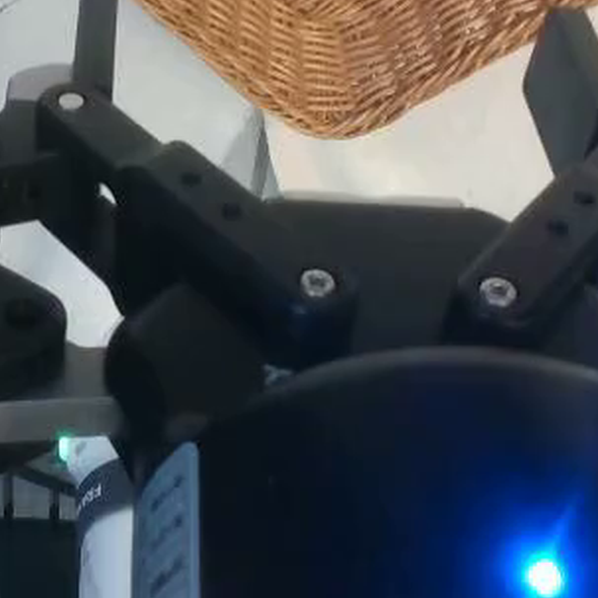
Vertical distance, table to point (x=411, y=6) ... 1.6 cm
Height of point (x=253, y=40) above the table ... 4.1 cm
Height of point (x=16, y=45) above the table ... 0.0 cm
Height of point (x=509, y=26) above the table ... 5.2 cm
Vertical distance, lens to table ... 52.5 cm
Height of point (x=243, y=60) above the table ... 5.5 cm
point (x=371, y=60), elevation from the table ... 3.0 cm
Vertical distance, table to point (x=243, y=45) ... 4.7 cm
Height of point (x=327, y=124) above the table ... 5.7 cm
